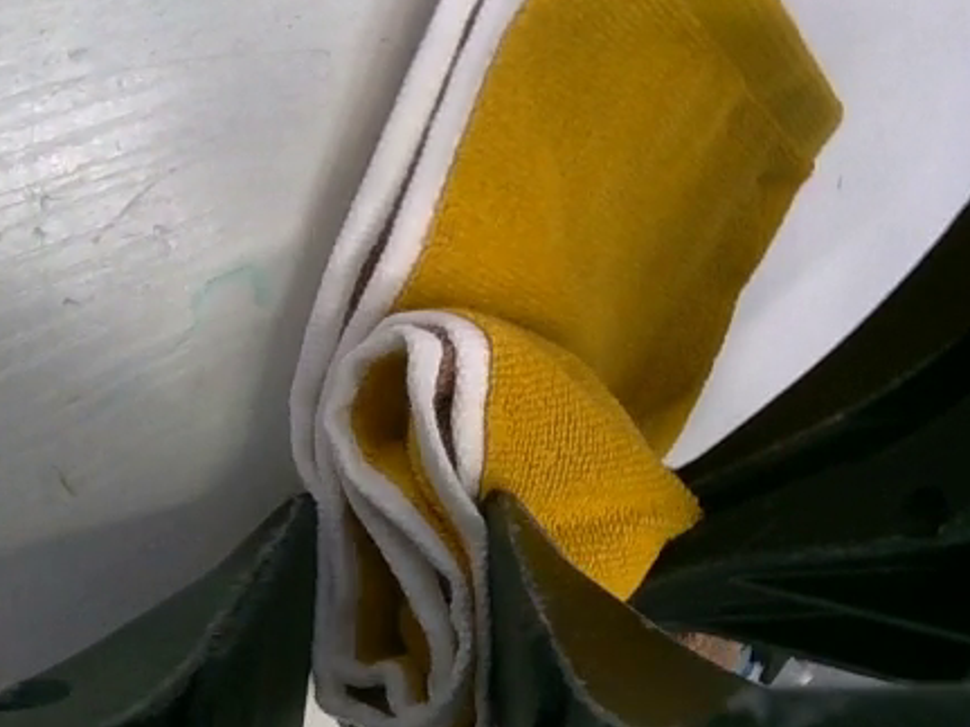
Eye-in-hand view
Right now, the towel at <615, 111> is 0.09 m from the gripper tips.
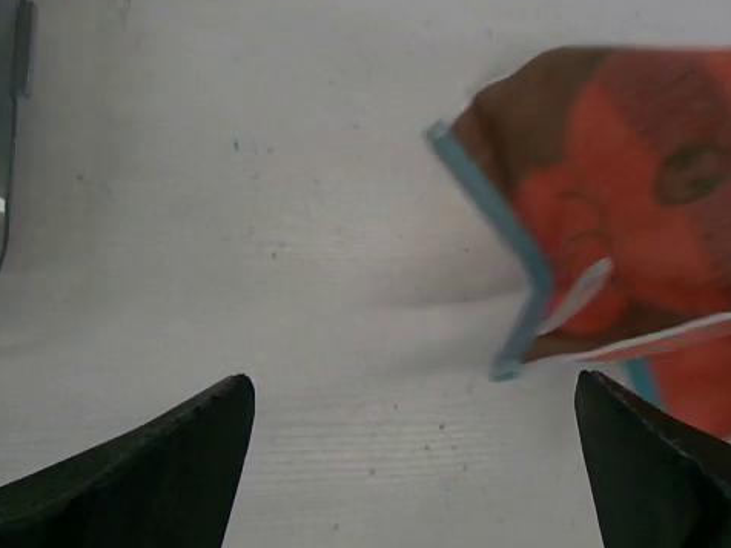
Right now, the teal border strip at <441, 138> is 0.25 m from the gripper tips.
